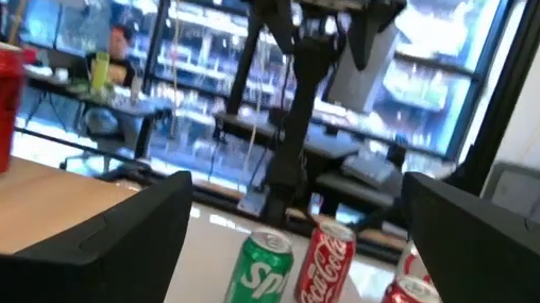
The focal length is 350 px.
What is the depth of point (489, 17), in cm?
313.3
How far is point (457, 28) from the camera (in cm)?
319.6
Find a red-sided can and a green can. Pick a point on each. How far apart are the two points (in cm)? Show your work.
Red-sided can: at (323, 272), depth ~ 47.1 cm
Green can: at (265, 263), depth ~ 38.0 cm
Offset across the image ~ 9.6 cm
Depth offset = 47.1 - 38.0 = 9.1 cm
Total distance = sqrt(offset across the image**2 + depth offset**2) = sqrt(9.6**2 + 9.1**2) = 13.2 cm
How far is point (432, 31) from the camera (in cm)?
324.6
